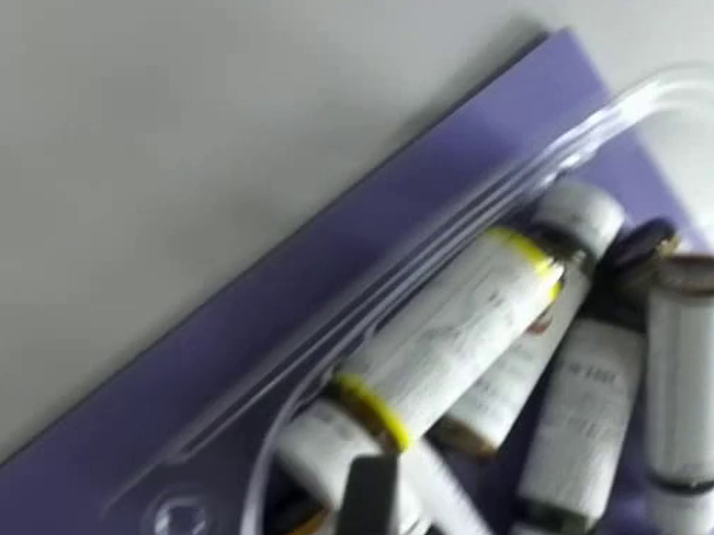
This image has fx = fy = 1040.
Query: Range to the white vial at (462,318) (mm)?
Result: Looks like 235 millimetres.
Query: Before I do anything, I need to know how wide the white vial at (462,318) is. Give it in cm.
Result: The white vial at (462,318): about 2.3 centimetres.
